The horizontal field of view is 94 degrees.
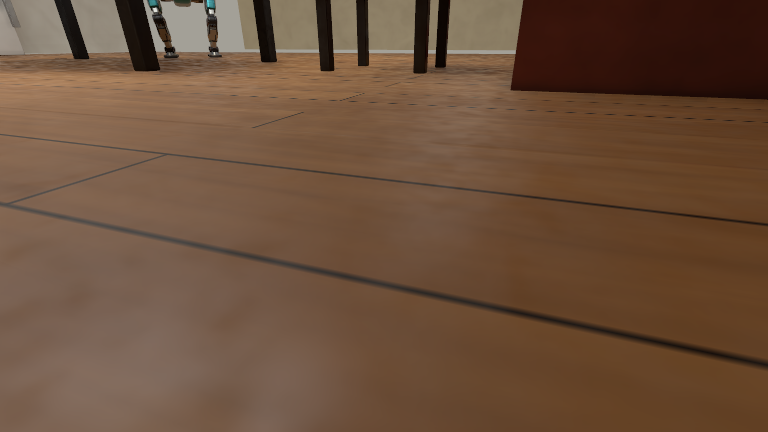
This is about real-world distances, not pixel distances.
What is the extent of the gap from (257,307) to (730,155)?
17.56 inches

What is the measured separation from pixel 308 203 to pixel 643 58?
0.817 meters

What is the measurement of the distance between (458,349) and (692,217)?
19.7 cm

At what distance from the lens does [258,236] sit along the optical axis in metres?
0.202

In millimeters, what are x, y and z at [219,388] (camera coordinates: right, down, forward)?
(-52, 54, 113)

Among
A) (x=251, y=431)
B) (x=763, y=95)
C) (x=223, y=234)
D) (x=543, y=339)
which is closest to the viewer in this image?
(x=251, y=431)

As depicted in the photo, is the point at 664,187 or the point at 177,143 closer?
the point at 664,187

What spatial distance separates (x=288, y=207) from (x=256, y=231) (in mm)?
35

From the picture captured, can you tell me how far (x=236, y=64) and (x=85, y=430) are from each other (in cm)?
213.5

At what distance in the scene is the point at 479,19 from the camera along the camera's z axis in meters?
5.961

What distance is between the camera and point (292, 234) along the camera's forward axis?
0.671 feet

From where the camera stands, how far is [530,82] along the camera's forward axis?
0.814m

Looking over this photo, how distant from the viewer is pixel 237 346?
129 millimetres

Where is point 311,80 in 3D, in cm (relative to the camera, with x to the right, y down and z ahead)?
(-21.6, -40.3, 107.0)

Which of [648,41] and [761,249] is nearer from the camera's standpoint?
[761,249]

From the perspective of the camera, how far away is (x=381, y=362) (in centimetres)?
12.2

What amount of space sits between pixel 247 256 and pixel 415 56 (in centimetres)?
126.3

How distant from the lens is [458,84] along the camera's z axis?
95.9cm

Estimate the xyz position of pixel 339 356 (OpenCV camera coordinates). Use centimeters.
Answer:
(-1.5, 4.9, 12.5)

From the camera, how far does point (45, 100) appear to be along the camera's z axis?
69.5 cm

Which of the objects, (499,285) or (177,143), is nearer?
(499,285)

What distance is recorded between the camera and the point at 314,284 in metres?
0.162

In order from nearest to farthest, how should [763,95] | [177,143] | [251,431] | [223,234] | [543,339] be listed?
[251,431] < [543,339] < [223,234] < [177,143] < [763,95]
